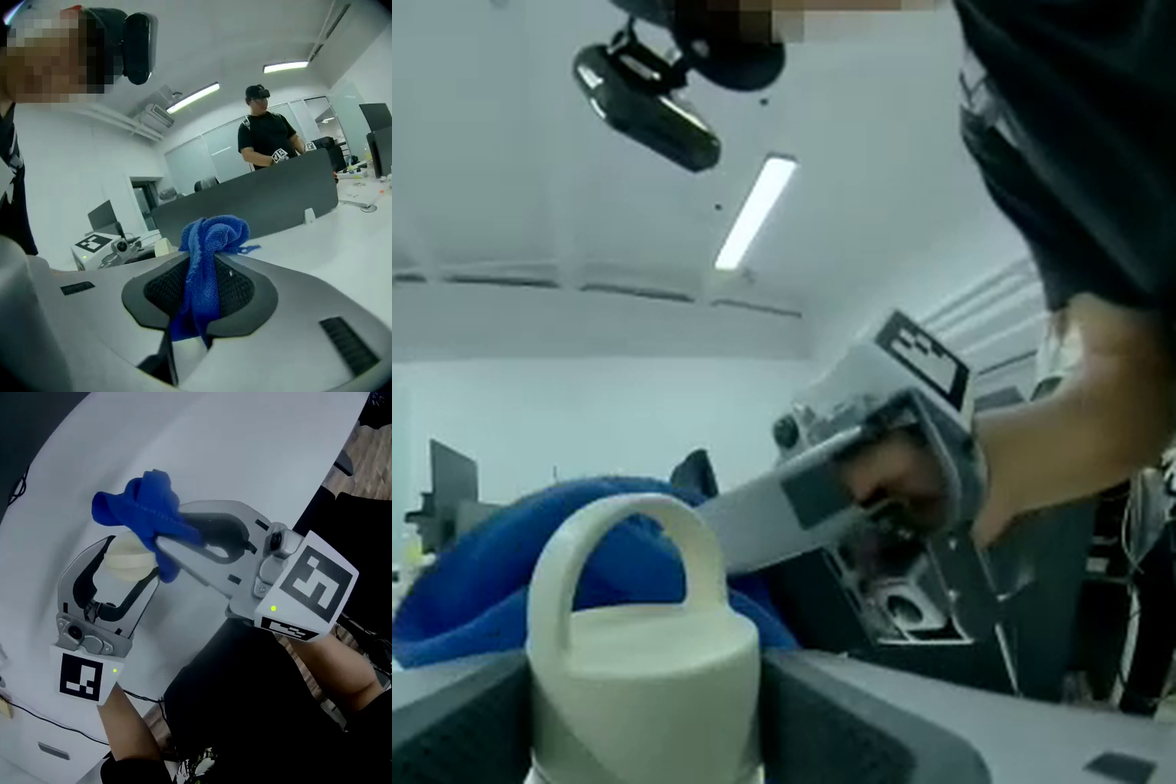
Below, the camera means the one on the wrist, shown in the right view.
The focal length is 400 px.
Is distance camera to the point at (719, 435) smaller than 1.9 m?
no
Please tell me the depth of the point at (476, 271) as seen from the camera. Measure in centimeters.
Relative to the camera, the point at (476, 271) sits at a depth of 318.9 cm.
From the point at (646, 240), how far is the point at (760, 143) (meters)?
Between the point at (646, 240) and the point at (760, 143), the distance is 1.340 m.
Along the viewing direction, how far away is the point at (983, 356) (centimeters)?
The point at (983, 356) appears at a camera distance of 301.3 cm.
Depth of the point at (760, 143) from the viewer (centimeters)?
The point at (760, 143) lies at roughly 274.2 cm from the camera.
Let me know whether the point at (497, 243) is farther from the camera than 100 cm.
yes
